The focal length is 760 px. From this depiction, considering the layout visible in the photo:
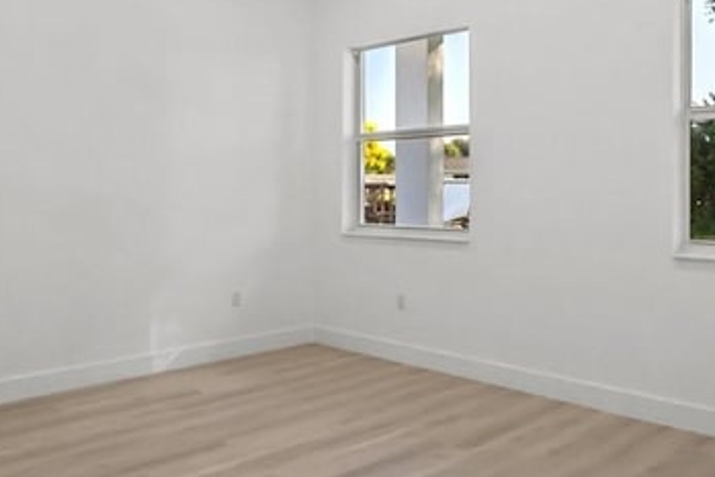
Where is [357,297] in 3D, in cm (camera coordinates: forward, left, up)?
(543, -1, -41)

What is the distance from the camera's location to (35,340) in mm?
4440

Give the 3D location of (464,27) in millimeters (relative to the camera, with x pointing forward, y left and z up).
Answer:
(4618, -667, 1318)

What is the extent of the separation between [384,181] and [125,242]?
1791 millimetres

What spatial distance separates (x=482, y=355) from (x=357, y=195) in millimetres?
1612

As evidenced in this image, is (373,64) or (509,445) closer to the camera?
(509,445)

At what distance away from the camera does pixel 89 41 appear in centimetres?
452

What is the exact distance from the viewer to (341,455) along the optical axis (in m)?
3.40

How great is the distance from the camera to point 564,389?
414cm

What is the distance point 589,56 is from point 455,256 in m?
1.49

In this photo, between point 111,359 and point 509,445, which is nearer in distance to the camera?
point 509,445

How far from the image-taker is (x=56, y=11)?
172 inches

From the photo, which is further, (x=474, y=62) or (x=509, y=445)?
(x=474, y=62)

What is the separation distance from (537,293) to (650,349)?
71 cm

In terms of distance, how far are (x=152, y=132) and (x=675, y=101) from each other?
10.2 ft

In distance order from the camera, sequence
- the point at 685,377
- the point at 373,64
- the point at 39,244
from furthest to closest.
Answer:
1. the point at 373,64
2. the point at 39,244
3. the point at 685,377

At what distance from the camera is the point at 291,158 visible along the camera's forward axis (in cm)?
563

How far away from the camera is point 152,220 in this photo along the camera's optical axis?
16.1 ft

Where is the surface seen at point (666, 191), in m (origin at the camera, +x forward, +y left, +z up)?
(3.66, -1.53, 0.23)

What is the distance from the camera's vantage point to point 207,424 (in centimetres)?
387

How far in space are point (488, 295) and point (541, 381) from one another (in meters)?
0.60

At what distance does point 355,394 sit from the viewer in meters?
4.37

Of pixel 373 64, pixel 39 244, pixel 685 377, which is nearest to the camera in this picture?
pixel 685 377
